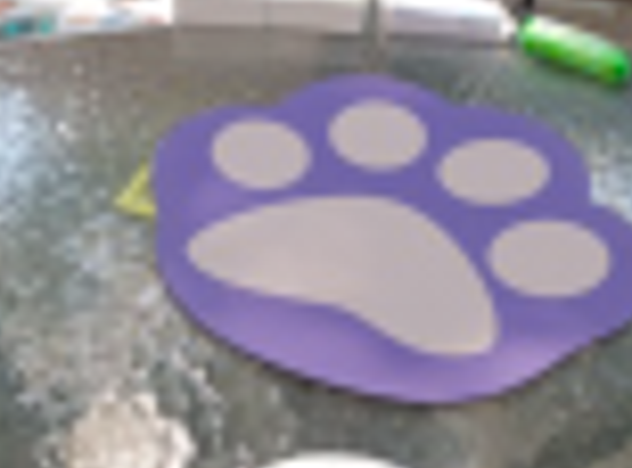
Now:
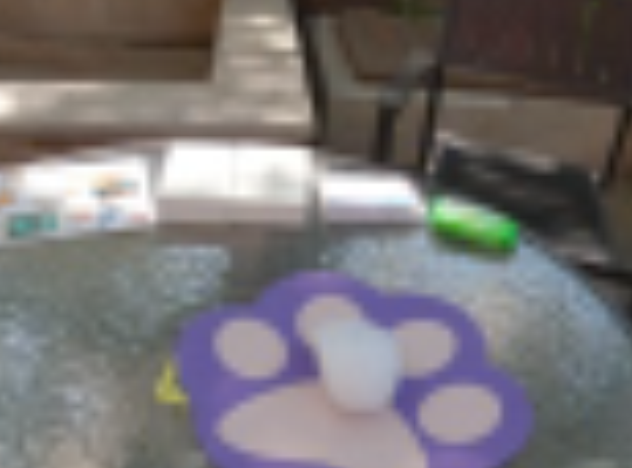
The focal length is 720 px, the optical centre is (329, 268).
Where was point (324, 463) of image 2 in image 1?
[338, 306]
